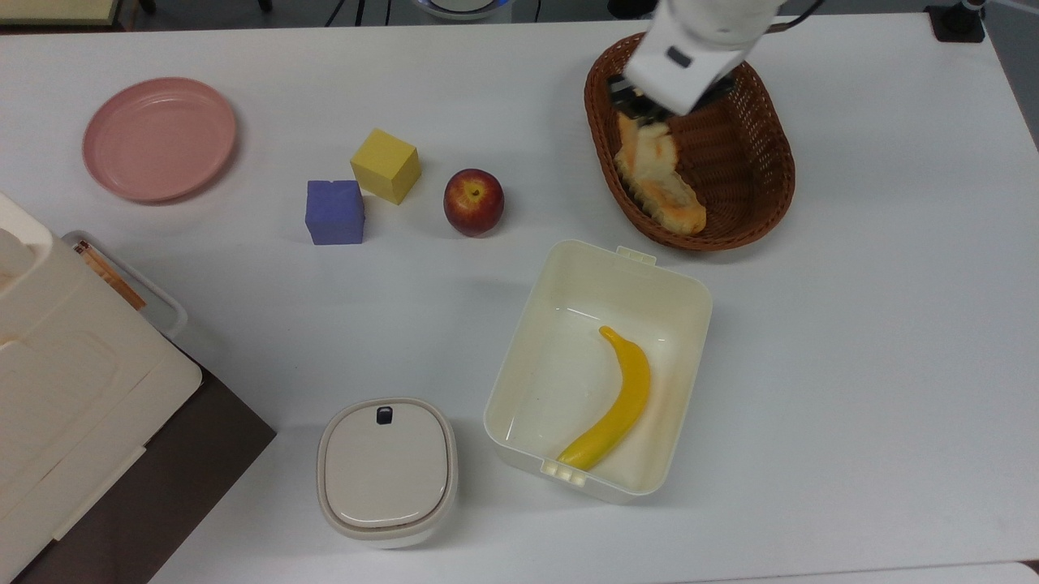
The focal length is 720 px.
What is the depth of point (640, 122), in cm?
77.2
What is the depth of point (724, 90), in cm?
71.4
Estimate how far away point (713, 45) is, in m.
0.57
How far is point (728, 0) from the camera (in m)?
0.52
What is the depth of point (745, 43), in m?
0.57
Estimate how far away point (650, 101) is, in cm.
71.8
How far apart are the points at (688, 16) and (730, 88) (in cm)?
17.5
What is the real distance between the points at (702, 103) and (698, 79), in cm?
17.0
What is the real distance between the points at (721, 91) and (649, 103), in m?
0.07
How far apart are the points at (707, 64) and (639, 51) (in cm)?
5.5
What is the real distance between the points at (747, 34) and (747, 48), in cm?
2.1
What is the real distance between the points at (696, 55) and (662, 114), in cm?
18.9
